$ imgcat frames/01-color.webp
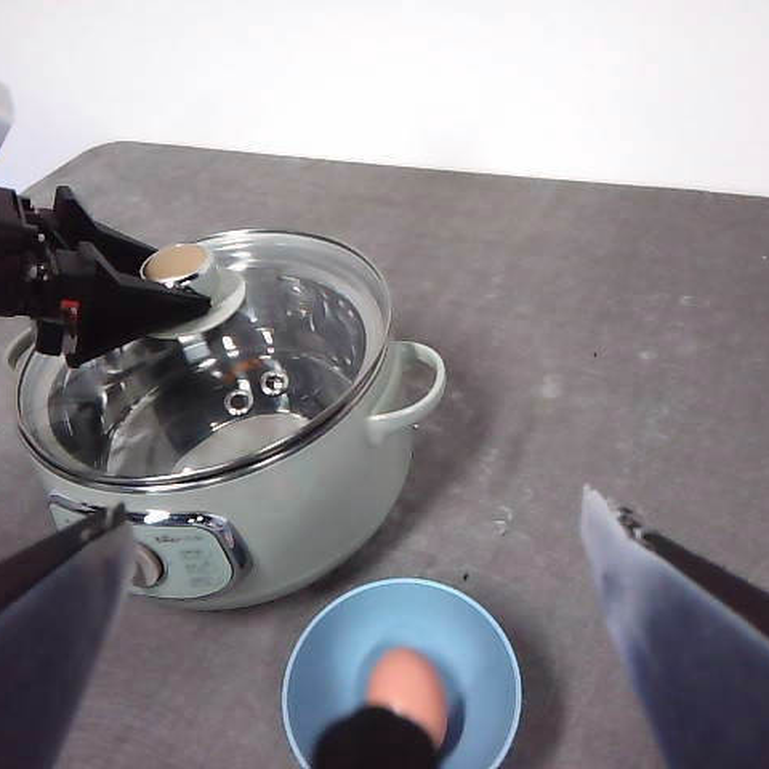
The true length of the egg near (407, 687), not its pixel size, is 43 millimeters.
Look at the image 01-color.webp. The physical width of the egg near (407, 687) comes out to 30 millimeters.
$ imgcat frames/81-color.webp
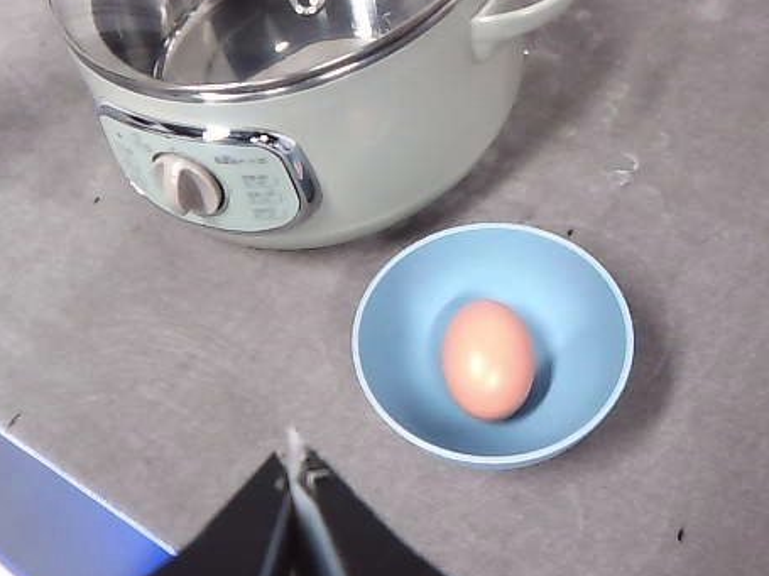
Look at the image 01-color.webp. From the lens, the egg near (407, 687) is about 376 millimeters away.
